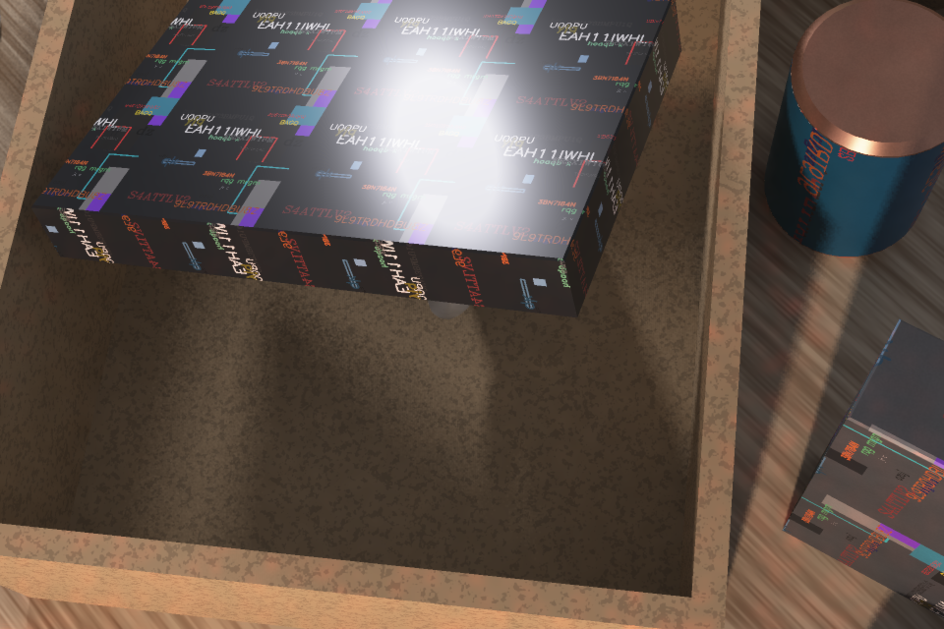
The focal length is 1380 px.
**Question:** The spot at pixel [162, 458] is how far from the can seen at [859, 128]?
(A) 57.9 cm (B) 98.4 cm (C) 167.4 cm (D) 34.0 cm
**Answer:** D

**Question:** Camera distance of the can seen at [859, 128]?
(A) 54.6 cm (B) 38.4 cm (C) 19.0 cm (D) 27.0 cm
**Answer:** A

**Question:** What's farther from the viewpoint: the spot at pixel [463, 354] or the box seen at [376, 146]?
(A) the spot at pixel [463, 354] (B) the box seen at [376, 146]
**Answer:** A

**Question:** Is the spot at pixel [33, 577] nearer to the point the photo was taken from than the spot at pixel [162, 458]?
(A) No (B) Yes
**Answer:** B

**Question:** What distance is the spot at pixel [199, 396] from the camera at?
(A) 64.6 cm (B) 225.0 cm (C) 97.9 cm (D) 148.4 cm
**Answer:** A

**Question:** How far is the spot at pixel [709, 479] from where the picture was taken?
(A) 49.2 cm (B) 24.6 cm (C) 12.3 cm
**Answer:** A

